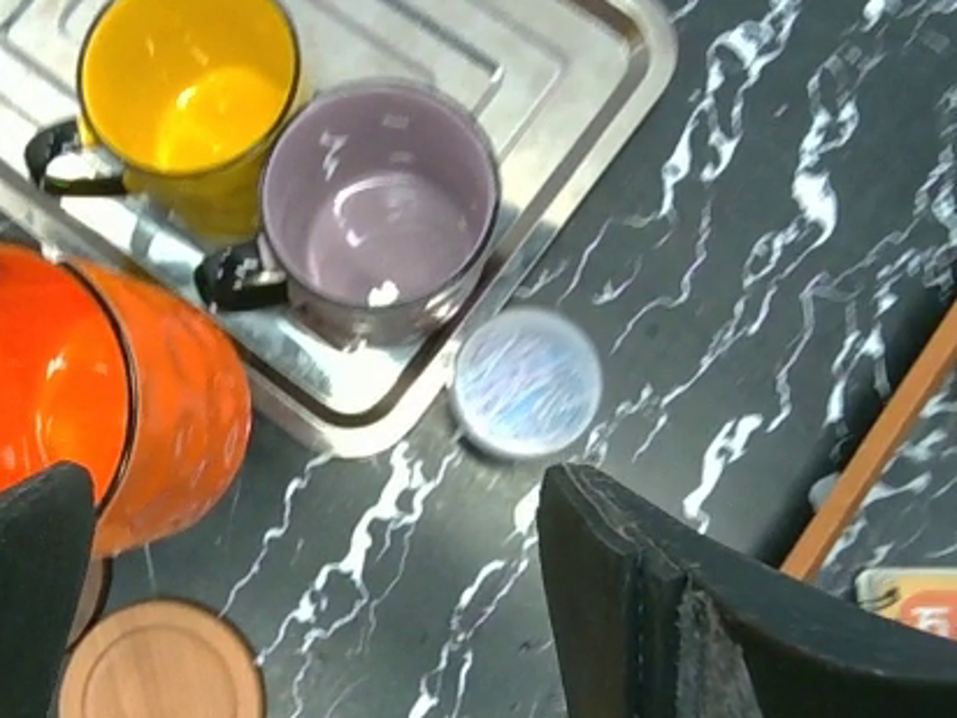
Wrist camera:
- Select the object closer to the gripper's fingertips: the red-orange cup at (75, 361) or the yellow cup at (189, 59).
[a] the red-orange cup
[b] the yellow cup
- a
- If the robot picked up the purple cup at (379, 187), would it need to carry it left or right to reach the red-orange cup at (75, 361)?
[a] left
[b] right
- a
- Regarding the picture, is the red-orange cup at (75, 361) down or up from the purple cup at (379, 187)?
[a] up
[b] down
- b
